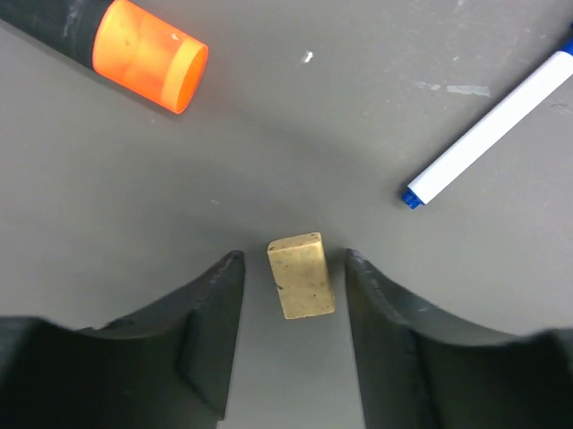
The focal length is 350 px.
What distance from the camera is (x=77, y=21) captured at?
11.5cm

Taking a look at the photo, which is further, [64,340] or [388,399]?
[388,399]

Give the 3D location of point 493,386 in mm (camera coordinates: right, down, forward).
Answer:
(24, 21, 42)

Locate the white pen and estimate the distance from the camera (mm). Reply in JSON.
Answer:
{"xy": [492, 121], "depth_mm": 128}

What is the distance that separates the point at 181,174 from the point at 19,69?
7.5 centimetres

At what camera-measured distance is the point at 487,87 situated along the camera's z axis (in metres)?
0.127

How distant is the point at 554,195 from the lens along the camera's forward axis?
0.450 ft

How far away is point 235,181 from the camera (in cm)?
14.5

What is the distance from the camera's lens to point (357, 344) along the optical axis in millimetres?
117

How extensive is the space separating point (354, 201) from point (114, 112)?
104 mm

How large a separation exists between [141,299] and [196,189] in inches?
2.47

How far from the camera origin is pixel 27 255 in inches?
6.39

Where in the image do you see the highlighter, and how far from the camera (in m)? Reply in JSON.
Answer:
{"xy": [134, 49], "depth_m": 0.117}

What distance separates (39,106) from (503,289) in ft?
0.688

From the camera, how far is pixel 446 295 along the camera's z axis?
15.3 centimetres

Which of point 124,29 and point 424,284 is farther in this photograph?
point 424,284

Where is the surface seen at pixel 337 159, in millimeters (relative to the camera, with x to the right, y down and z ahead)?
(18, -22, 139)

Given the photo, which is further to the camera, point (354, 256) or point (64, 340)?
point (354, 256)

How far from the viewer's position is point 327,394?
0.174 meters
